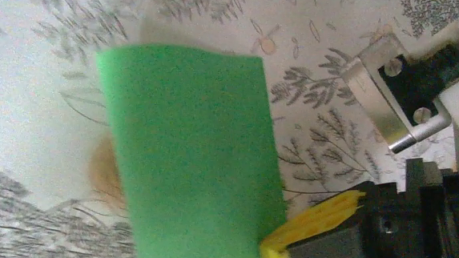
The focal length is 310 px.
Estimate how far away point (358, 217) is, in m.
0.129
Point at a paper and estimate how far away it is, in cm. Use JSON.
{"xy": [191, 122], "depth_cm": 15.5}
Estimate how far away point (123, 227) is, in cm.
14.6
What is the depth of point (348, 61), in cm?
20.0
